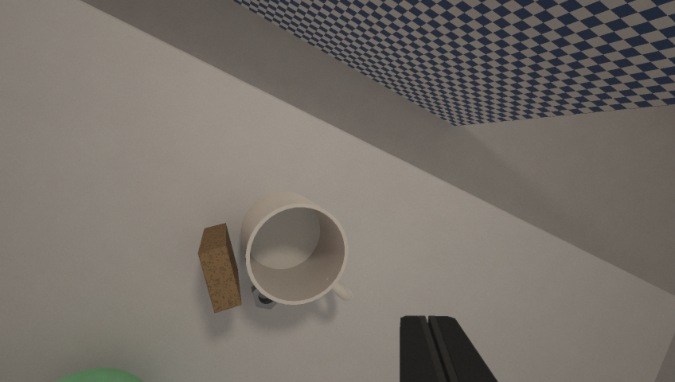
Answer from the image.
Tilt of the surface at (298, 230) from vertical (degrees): 90
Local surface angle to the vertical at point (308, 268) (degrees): 0
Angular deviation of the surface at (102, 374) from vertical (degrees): 9
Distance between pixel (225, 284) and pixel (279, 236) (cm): 10
